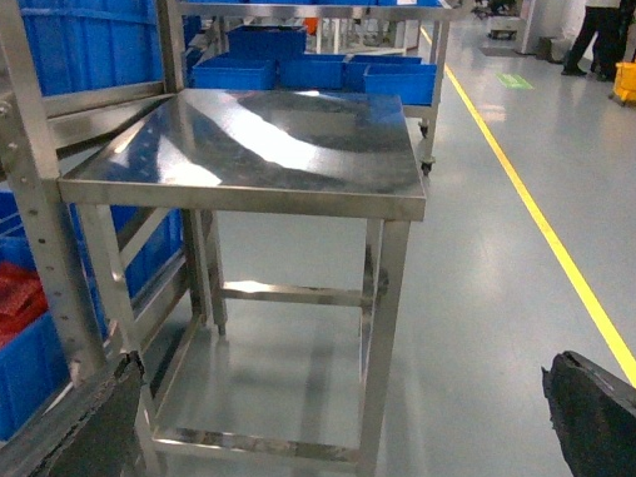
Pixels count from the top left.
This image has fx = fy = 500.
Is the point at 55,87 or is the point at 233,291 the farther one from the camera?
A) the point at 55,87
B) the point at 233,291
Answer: B) the point at 233,291
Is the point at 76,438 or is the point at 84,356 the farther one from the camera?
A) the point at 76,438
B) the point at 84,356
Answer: B) the point at 84,356
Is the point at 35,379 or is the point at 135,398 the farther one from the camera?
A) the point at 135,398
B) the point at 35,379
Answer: B) the point at 35,379
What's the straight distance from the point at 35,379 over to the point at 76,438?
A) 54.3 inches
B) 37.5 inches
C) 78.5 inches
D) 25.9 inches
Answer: B) 37.5 inches
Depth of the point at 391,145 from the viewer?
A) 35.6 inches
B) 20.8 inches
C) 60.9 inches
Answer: A) 35.6 inches
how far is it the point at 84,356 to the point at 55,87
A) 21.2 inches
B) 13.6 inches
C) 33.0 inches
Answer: A) 21.2 inches
